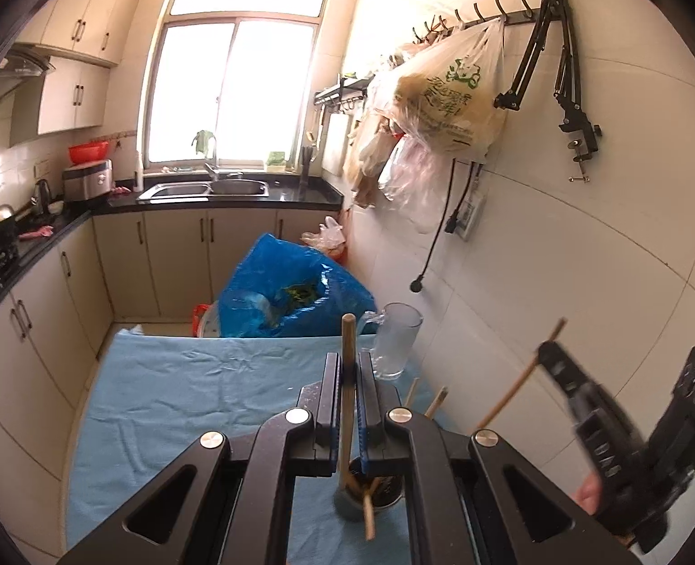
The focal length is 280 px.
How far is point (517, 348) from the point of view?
454 millimetres

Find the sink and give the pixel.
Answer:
(206, 190)

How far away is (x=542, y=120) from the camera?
1.164 ft

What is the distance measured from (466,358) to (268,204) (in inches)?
45.64

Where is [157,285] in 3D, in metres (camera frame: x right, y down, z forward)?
(-1.103, 0.013, 1.335)

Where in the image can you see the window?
[233, 91]

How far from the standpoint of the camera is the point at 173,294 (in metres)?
1.39

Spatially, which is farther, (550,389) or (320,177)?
(320,177)

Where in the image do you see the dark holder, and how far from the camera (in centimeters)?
[374, 492], 27.6 centimeters

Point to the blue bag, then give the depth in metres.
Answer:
(287, 294), 0.872 metres

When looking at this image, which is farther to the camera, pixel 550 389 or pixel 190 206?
pixel 190 206

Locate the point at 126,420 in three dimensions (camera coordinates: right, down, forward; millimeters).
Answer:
(-385, 236, 322)

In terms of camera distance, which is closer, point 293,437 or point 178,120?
point 293,437

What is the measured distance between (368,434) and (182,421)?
0.45 metres

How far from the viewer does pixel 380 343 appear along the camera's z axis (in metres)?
0.54

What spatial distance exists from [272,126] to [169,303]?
134.0cm

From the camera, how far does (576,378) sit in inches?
4.85

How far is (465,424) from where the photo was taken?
0.57m

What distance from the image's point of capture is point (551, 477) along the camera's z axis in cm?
31.0

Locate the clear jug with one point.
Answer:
(396,339)

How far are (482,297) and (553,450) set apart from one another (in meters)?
0.36

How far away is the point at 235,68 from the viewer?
4.410ft

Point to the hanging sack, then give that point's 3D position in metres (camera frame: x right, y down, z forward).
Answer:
[450, 104], at (0.185, -0.324, 0.403)
